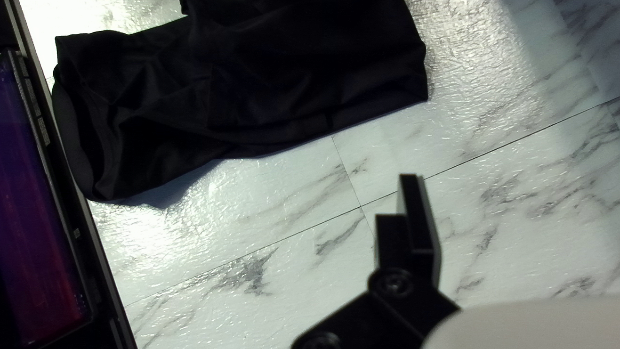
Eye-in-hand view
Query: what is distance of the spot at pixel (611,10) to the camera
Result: about 55.9 centimeters
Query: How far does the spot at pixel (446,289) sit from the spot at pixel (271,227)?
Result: about 21.4 centimeters
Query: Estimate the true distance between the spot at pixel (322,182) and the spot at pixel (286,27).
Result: about 18.0 centimeters
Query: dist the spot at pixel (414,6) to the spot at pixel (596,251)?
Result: about 35.4 centimeters
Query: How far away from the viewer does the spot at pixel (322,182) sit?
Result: about 58.7 centimeters
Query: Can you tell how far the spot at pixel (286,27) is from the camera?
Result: about 55.6 centimeters
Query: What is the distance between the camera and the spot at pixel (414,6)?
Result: about 59.9 centimeters
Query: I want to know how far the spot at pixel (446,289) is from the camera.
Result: about 54.6 centimeters
